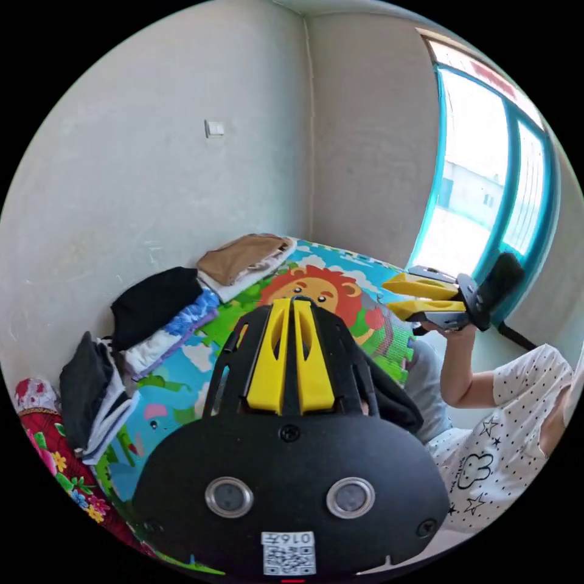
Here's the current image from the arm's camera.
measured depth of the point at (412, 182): 1014 mm
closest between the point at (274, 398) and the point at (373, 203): the point at (274, 398)
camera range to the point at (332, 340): 87 mm
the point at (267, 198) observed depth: 1043 mm
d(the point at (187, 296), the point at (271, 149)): 1043 mm
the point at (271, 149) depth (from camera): 865 mm
